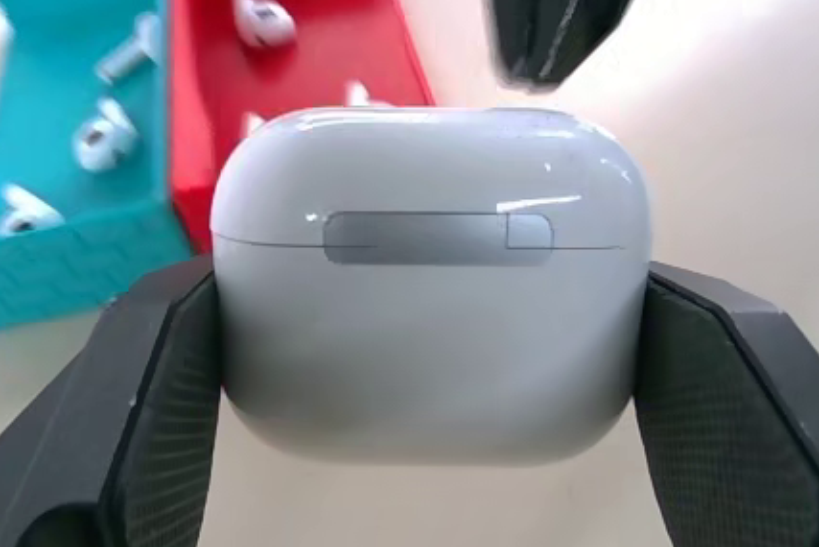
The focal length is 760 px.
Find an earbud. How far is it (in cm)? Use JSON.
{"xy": [108, 139], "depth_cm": 29.4}
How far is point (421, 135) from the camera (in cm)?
8.8
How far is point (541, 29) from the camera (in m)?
0.114
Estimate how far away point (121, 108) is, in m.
0.325
